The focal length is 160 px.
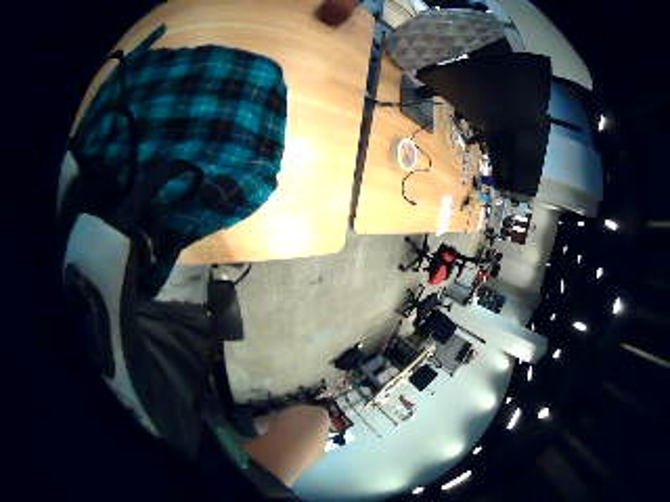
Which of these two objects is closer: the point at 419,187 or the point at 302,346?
the point at 419,187

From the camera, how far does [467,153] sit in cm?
85.8

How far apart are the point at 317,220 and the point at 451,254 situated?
184.1 cm

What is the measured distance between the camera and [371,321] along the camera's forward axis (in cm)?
212.8

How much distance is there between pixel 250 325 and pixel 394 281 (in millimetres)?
1881

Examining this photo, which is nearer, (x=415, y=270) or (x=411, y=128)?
(x=411, y=128)

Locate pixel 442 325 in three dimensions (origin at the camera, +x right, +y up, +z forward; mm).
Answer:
(1778, -1649, 2176)

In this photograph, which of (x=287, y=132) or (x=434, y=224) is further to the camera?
(x=434, y=224)

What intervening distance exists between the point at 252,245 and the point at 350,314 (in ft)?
6.11

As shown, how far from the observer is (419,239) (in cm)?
224.7

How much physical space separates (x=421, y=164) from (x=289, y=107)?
545mm

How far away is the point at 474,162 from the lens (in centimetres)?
97.5

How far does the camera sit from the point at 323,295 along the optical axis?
1511 millimetres

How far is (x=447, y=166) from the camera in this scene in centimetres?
71.4

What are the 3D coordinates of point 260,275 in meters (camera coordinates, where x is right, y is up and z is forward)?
(-0.587, -0.352, 1.127)

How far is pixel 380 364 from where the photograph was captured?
2.49 metres

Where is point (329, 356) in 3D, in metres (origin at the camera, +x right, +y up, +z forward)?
(-0.116, -1.745, 1.830)

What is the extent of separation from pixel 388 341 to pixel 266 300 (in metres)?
2.79

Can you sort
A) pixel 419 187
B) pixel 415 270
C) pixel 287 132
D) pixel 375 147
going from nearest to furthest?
pixel 287 132
pixel 375 147
pixel 419 187
pixel 415 270

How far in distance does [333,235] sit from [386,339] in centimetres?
322.4

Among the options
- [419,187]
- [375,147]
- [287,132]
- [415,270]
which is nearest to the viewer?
[287,132]

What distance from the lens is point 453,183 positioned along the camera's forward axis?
0.80m

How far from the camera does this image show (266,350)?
1279mm
